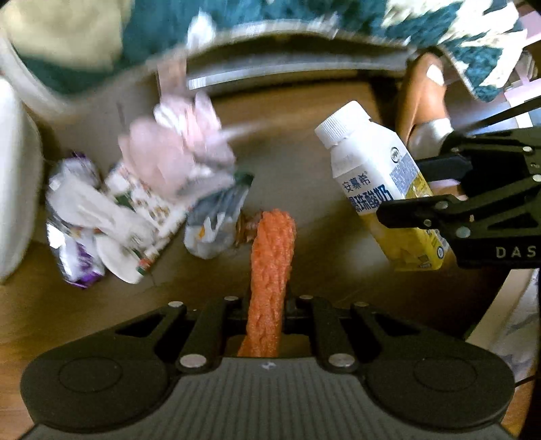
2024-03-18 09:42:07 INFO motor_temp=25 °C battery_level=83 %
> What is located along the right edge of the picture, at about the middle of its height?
It is a black mechanical gripper arm.
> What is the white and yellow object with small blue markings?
A bottle-like container
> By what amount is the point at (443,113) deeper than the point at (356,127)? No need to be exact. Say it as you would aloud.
nine inches
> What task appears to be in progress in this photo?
It appears that scattered items are being picked up from a wooden surface.
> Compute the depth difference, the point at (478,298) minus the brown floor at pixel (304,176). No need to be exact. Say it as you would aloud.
five inches
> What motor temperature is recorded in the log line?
25 °C
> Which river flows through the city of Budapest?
The Danube
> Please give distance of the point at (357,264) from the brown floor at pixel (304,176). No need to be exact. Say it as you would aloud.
seven inches
